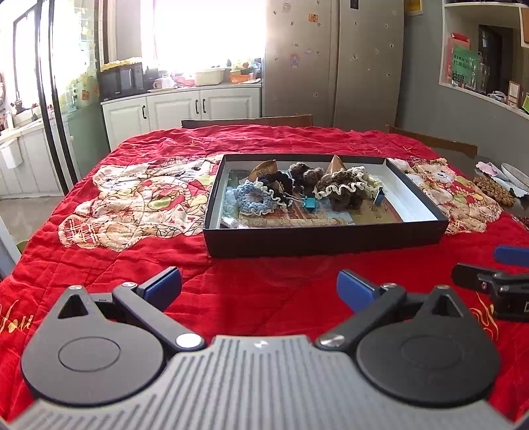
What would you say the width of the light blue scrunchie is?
47 mm
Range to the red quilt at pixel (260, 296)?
232 mm
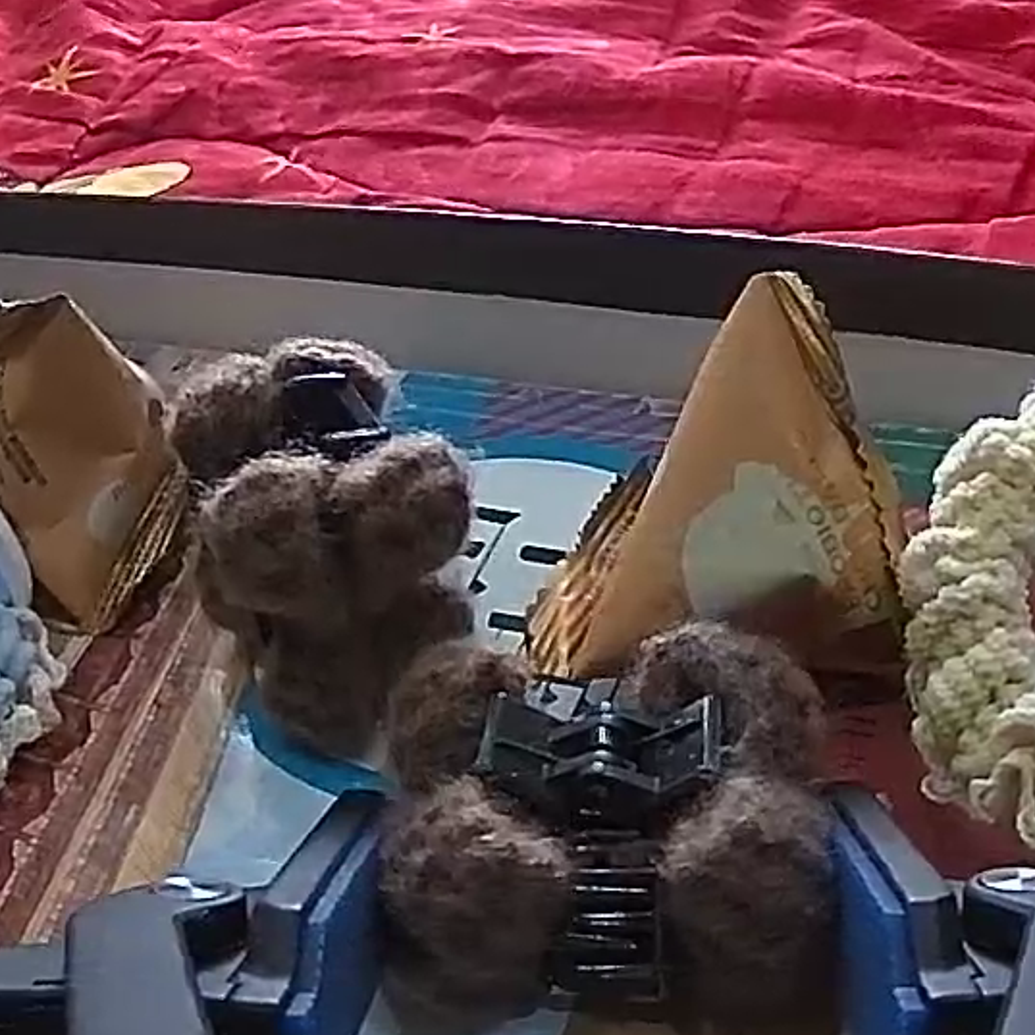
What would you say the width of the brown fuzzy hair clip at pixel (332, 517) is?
36 mm
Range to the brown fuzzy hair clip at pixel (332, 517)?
175 mm
